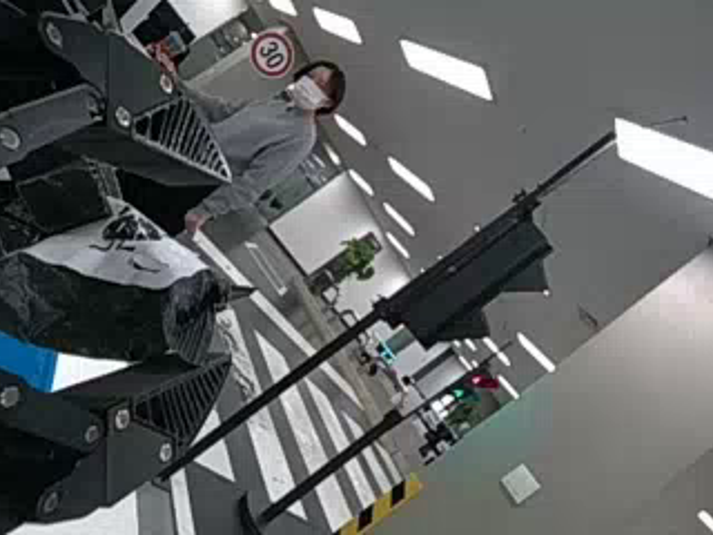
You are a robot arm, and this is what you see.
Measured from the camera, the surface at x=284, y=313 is 24.7 feet away.
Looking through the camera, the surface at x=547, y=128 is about 10.7 feet away.
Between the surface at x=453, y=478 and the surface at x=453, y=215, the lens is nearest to the surface at x=453, y=478.
